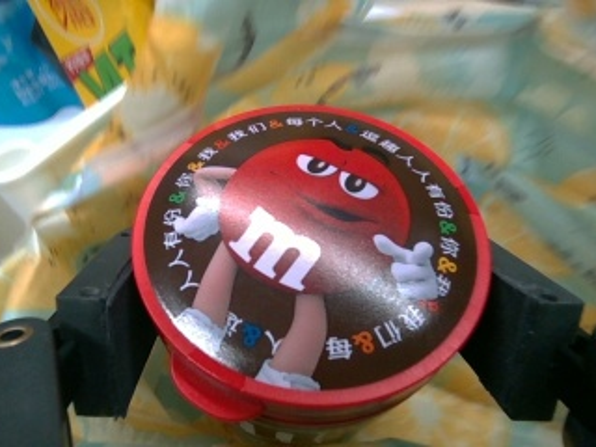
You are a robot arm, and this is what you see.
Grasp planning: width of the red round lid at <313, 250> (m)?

0.064

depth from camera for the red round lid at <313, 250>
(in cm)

7.3

